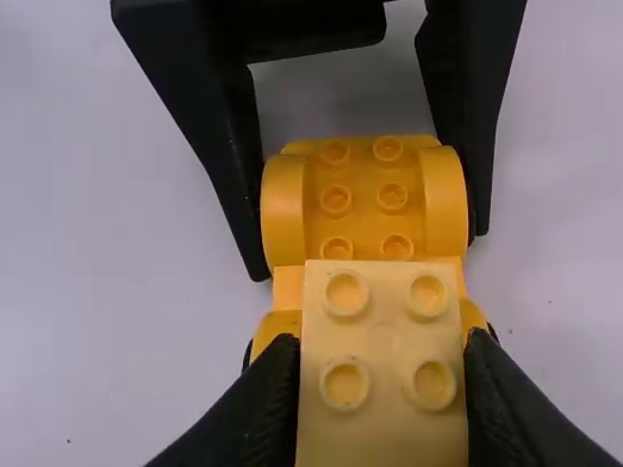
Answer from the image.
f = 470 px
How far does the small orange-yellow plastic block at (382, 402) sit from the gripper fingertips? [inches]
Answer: 0.6
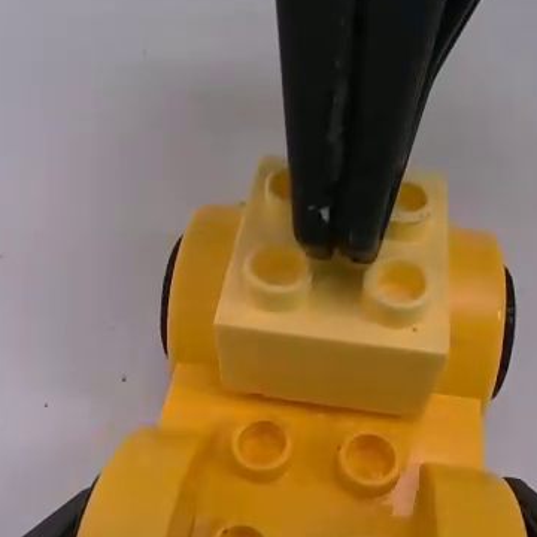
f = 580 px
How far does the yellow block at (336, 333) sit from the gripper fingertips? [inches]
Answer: 1.4
